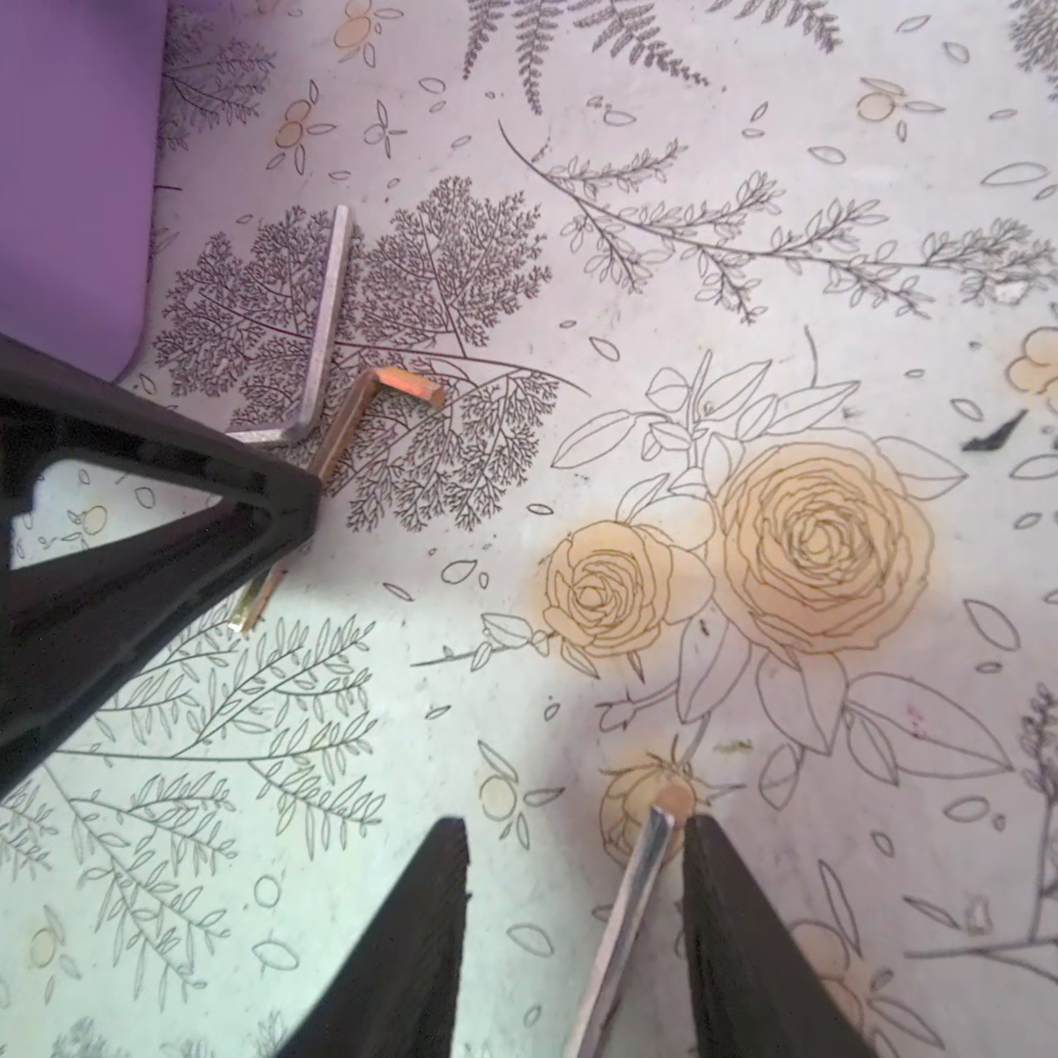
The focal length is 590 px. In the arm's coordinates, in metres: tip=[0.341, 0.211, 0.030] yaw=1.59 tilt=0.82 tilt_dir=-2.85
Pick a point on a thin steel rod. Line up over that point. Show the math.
Thin steel rod: at (629, 905)
Spot straight below the gripper: (593, 833)
Offset right in the image ≈ 0.007 m
Offset up in the image ≈ -0.011 m
Image right, in the arm's axes = (cos(yaw), sin(yaw)) = (cos(1.59), sin(1.59)) = (-0.019, 1.000)
Image up, in the arm's axes = (-sin(yaw), cos(yaw)) = (-1.000, -0.019)
Move = offset right · image right + offset up · image up = 0.007 · (-0.019, 1.000) + (-0.011) · (-1.000, -0.019) = (0.011, 0.007) m
Target = tip + move = (0.341, 0.211) + (0.011, 0.007) = (0.352, 0.218) m
Length of the move = √(0.011² + 0.007²) = 0.013 m
Lined up to begin with (within 0.02 m)? 0.013 < 0.02, so yes
